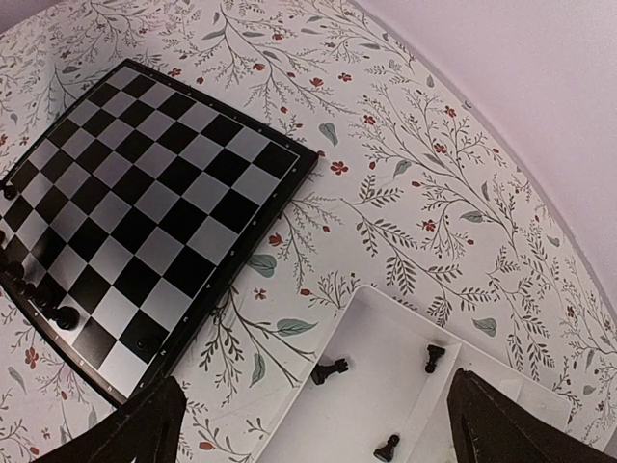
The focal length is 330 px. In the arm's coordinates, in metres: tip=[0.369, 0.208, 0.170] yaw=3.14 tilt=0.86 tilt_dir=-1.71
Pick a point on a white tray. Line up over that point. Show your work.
White tray: at (386, 395)
Going straight down, the gripper lands at: (281, 378)
Offset right in the image ≈ 0.086 m
Offset up in the image ≈ -0.020 m
Image right, in the arm's axes = (cos(yaw), sin(yaw)) = (cos(3.14), sin(3.14)) = (-1.000, 0.002)
Image up, in the arm's axes = (-sin(yaw), cos(yaw)) = (-0.002, -1.000)
Move = offset right × image right + offset up × image up = 0.086 × (-1.000, 0.002) + (-0.020) × (-0.002, -1.000) = (-0.086, 0.020) m
Target = tip + move = (0.369, 0.208) + (-0.086, 0.020) = (0.283, 0.228) m
Distance to move = √((-0.086)² + 0.020²) = 0.088 m
Lined up before moving (within 0.02 m)? 0.088 ≥ 0.02, so no
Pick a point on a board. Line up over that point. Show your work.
Board: at (154, 203)
Going straight down, the gripper lands at: (281, 378)
Offset right in the image ≈ -0.113 m
Offset up in the image ≈ 0.140 m
Image right, in the arm's axes = (cos(yaw), sin(yaw)) = (cos(3.14), sin(3.14)) = (-1.000, 0.002)
Image up, in the arm's axes = (-sin(yaw), cos(yaw)) = (-0.002, -1.000)
Move = offset right × image right + offset up × image up = -0.113 × (-1.000, 0.002) + 0.140 × (-0.002, -1.000) = (0.113, -0.140) m
Target = tip + move = (0.369, 0.208) + (0.113, -0.140) = (0.482, 0.068) m
Distance to move = √(0.113² + (-0.140)²) = 0.180 m
Lined up before moving (within 0.02 m)? 0.180 ≥ 0.02, so no
